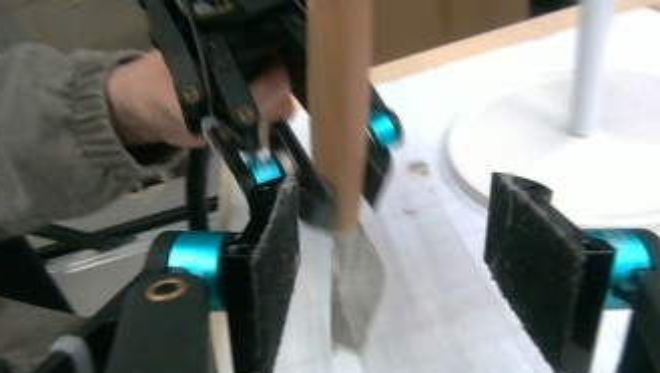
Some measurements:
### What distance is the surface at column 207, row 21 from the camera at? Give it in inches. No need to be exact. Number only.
7

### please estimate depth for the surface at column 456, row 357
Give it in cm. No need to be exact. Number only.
23

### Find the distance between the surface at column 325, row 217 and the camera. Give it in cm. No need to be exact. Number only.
15

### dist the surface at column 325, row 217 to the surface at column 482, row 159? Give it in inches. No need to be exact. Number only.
9

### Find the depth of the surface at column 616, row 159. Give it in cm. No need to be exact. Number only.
30

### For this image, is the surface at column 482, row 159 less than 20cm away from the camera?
no

